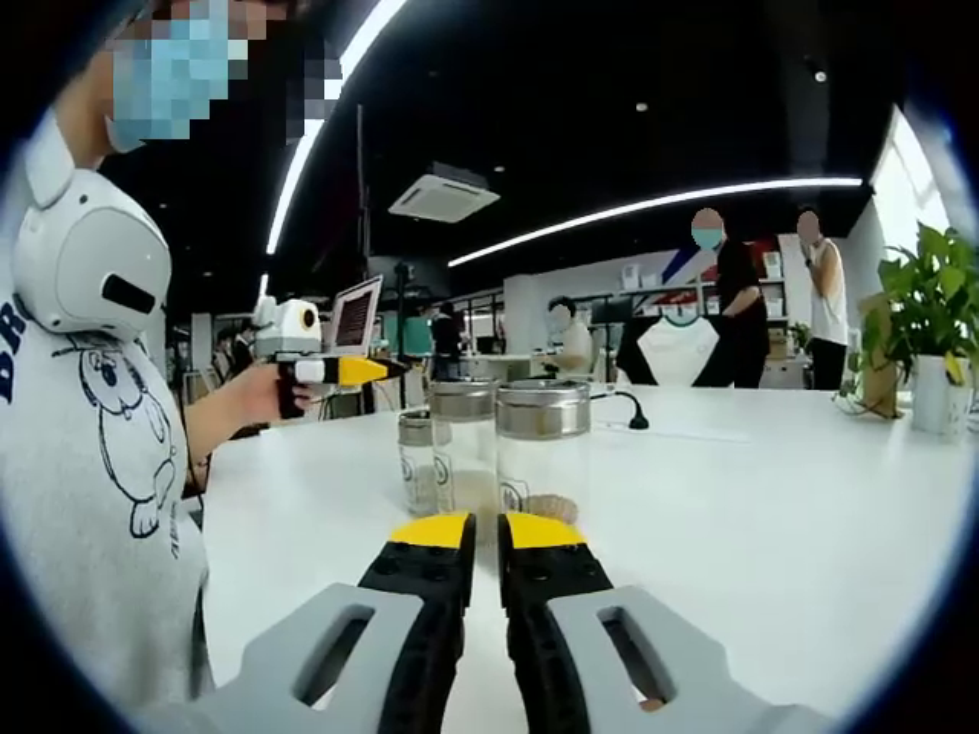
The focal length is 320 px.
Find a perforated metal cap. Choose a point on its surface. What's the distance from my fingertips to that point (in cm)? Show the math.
Where the fingertips would meet: at (512, 497), depth ≈ 12.8 cm
Perforated metal cap: at (536, 409), depth ≈ 16.3 cm
Ahead = object depth - fingertip depth = 16.3 - 12.8 = 3.5 cm
Right of the fingertips ≈ 1.4 cm
Down from the fingertips ≈ -3.3 cm
Straight-line distance = √(ahead² + right² + down²) = √(3.5² + 1.4² + (-3.3)²) = 5.0 cm
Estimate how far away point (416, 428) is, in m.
0.26
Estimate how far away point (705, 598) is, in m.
0.12
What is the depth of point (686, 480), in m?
0.28
